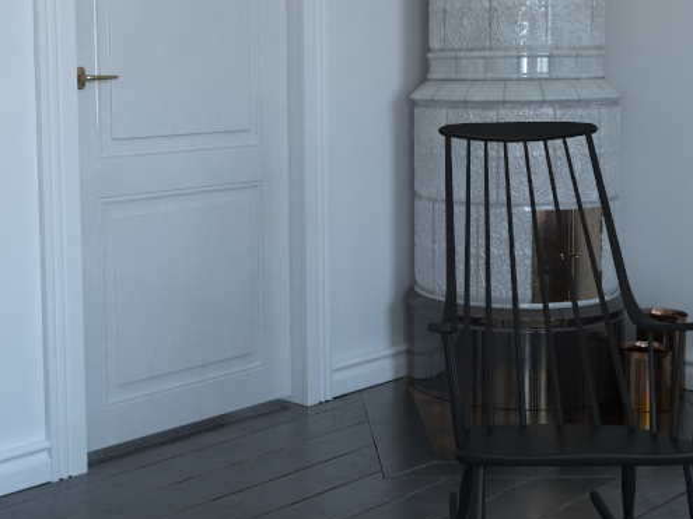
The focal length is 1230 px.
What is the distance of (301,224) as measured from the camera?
4.13m

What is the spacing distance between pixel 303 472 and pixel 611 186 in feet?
4.91

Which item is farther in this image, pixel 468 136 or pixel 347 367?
pixel 347 367

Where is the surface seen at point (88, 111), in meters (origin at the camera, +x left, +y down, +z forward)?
(0.74, -0.43, 3.49)

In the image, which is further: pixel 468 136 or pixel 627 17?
pixel 627 17

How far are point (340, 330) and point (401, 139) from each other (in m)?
0.73

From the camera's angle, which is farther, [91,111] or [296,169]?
[296,169]

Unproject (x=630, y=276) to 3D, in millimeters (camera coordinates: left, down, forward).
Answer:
(-1017, 55, 4568)

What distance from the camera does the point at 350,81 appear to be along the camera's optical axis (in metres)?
4.25

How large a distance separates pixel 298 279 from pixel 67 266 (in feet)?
3.25

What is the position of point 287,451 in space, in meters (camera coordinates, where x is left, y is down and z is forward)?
(0.18, 0.57, 3.74)

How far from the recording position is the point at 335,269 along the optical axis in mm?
4293

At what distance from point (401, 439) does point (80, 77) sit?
4.83ft

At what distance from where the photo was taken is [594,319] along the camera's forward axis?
421 cm

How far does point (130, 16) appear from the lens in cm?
357

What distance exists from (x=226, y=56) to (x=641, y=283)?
5.71 feet

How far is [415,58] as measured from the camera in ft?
14.8

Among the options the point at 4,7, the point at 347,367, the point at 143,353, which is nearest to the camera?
the point at 4,7

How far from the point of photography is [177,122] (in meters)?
3.75

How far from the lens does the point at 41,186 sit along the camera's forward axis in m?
3.32

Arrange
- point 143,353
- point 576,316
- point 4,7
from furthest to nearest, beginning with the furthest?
point 143,353, point 4,7, point 576,316

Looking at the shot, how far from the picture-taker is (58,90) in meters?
3.31

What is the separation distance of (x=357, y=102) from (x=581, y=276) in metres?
0.95
